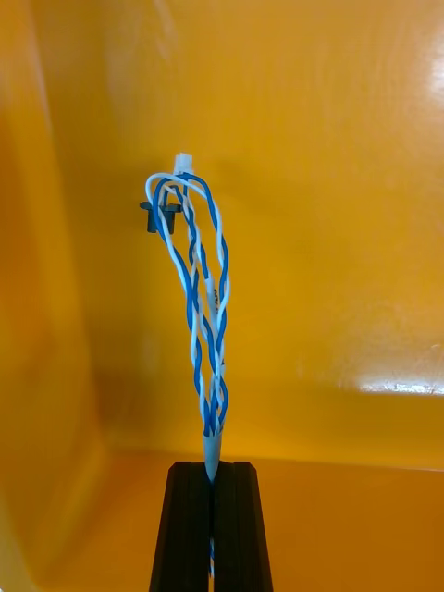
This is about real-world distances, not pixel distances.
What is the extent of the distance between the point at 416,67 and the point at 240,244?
0.078 meters

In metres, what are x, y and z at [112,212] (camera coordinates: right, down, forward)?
(-0.039, -0.032, 0.138)

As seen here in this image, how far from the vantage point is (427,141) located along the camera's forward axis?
0.118 metres

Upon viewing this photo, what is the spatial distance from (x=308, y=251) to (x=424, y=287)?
0.154ft

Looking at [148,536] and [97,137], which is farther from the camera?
[148,536]

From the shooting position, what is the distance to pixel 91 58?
0.117m

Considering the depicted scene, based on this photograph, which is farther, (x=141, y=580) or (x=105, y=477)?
(x=105, y=477)

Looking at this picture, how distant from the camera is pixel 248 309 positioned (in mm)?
150

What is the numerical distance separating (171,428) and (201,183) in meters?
0.120

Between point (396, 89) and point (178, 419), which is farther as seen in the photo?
point (178, 419)

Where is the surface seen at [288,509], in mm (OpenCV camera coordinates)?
(34, 98, 165)

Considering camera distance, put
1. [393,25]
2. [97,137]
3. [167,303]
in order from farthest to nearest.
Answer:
[167,303]
[97,137]
[393,25]

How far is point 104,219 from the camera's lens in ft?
0.458

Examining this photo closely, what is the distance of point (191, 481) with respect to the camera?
0.319ft

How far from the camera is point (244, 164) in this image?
12.6 cm

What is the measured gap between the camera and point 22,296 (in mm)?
125

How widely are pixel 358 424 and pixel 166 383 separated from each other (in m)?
0.092

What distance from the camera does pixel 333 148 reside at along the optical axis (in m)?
0.121

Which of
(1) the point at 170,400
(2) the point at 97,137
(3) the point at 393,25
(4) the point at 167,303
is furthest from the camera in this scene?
(1) the point at 170,400

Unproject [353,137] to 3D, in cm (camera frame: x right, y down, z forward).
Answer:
(4.6, -5.2, 11.9)

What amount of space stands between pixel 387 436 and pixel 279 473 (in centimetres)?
5.5

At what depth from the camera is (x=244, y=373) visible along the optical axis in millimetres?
164

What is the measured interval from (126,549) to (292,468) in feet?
0.278
